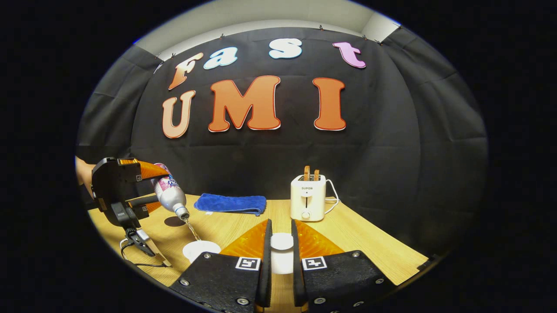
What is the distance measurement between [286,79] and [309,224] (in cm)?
72.5

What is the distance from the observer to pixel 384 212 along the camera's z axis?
517 millimetres

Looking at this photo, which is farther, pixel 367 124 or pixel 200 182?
pixel 200 182

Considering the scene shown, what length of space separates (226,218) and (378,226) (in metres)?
0.760

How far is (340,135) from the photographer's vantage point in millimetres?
597

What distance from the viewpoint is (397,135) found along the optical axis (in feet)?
1.529

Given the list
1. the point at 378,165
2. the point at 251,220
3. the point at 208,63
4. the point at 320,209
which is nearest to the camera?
the point at 320,209

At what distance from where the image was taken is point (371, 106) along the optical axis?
21.20 inches

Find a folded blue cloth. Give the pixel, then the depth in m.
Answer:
(230, 203), 0.586 m

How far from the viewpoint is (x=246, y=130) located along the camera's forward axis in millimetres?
638

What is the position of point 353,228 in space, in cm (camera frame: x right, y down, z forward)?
(23.3, 24.5, 34.8)

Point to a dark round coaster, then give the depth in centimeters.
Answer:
[175,221], 38.0 centimeters

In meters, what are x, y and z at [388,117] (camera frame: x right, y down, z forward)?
(0.525, -0.231, 0.489)

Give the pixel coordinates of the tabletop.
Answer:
[370, 248]

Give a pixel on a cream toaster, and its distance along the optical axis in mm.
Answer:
(308, 203), 431 mm

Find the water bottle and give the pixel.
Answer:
[167,195]

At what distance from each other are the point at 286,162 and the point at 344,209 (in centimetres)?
35.5

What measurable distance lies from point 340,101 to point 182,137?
0.878 meters

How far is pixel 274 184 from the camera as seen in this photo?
2.199 feet

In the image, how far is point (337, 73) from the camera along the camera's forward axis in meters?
0.544

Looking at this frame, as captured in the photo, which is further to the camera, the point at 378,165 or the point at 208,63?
the point at 208,63

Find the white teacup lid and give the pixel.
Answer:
(282, 241)

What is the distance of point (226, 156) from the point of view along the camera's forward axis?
2.171ft
